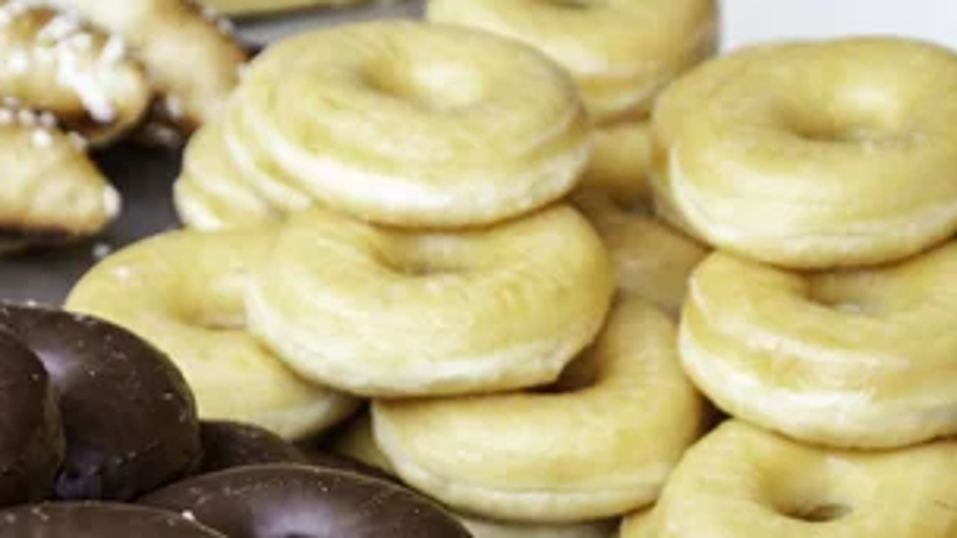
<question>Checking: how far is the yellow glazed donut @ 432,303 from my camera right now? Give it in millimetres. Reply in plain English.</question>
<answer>The distance from the camera to the yellow glazed donut @ 432,303 is 874 mm.</answer>
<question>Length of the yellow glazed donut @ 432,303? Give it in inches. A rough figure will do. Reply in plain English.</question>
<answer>In real life, the yellow glazed donut @ 432,303 is about 3 in long.</answer>
